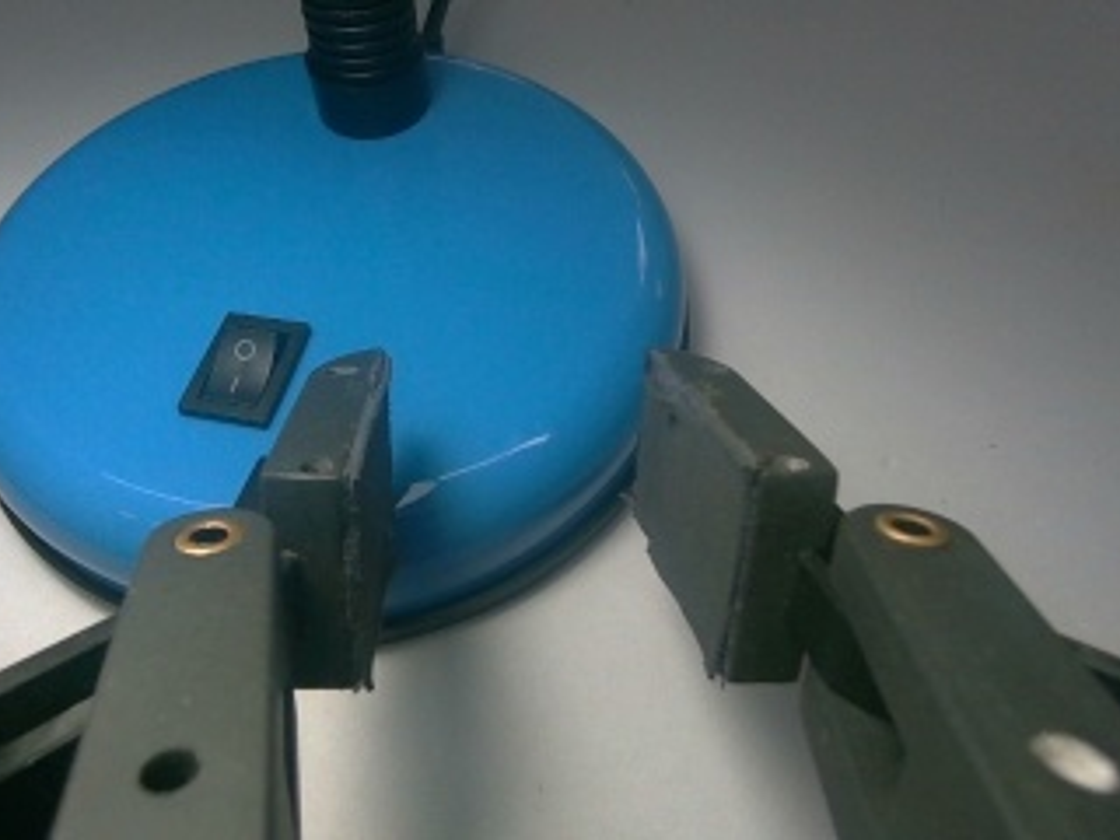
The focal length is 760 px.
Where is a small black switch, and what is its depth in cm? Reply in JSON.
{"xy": [236, 386], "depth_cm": 12.0}
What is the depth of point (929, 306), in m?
0.16
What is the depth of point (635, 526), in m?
0.13
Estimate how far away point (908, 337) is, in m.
0.15
